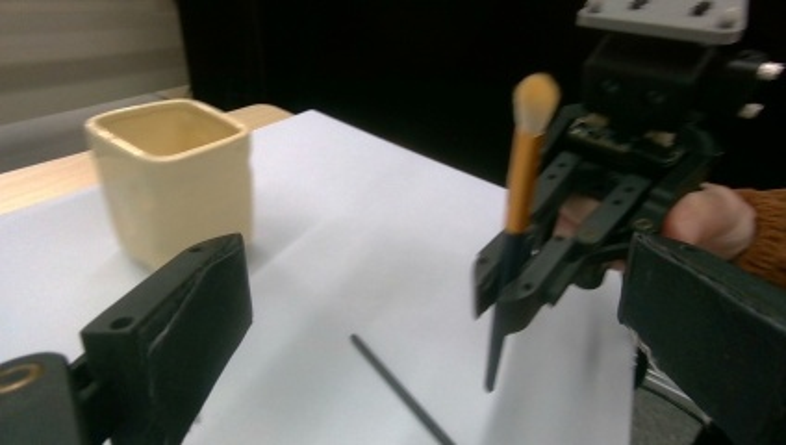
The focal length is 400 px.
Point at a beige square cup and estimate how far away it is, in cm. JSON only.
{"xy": [167, 160], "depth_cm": 24.3}
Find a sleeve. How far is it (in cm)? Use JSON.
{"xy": [762, 258], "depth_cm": 22.8}
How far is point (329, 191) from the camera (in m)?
0.450
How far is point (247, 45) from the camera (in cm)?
119.1
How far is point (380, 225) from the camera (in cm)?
41.8
